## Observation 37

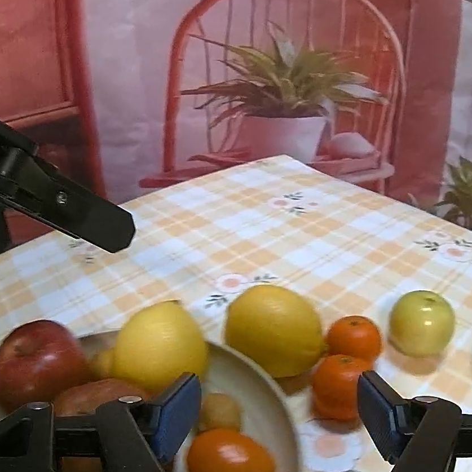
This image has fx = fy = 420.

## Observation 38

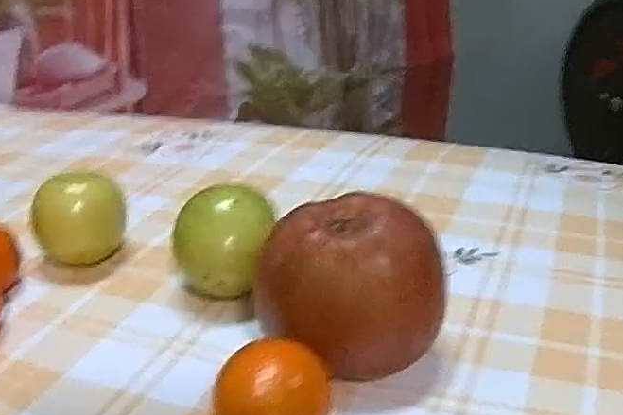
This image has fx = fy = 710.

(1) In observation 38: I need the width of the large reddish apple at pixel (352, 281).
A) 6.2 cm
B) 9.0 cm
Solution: A
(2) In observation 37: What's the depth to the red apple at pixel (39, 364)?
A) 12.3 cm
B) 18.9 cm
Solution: B
